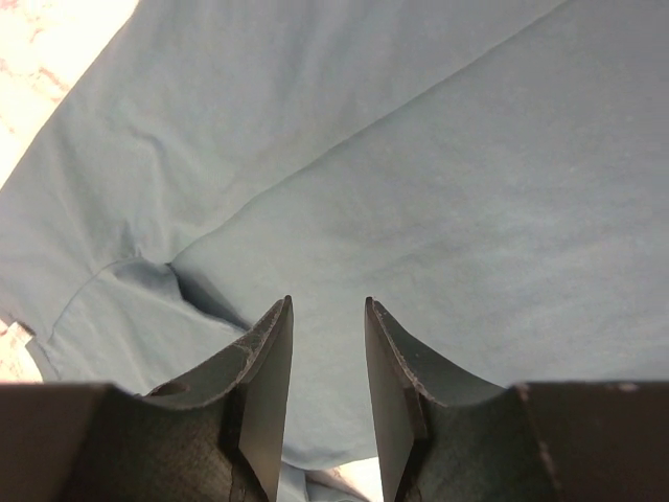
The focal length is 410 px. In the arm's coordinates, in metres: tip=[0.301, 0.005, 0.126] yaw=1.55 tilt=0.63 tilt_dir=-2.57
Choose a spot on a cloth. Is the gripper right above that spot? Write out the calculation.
Cloth: pixel (454, 159)
Going straight down, the gripper lands at: (399, 224)
Error right in the image ≈ 0.029 m
Error up in the image ≈ 0.041 m
Image right, in the arm's axes = (cos(yaw), sin(yaw)) = (cos(1.55), sin(1.55)) = (0.021, 1.000)
Image up, in the arm's axes = (-sin(yaw), cos(yaw)) = (-1.000, 0.021)
Move = error right × image right + error up × image up = 0.029 × (0.021, 1.000) + 0.041 × (-1.000, 0.021) = (-0.040, 0.030) m
Goal = tip + move = (0.301, 0.005) + (-0.040, 0.030) = (0.261, 0.035) m
Length of the move = √((-0.040)² + 0.030²) = 0.050 m
Lined up (within 0.02 m)? 0.050 ≥ 0.02, so no
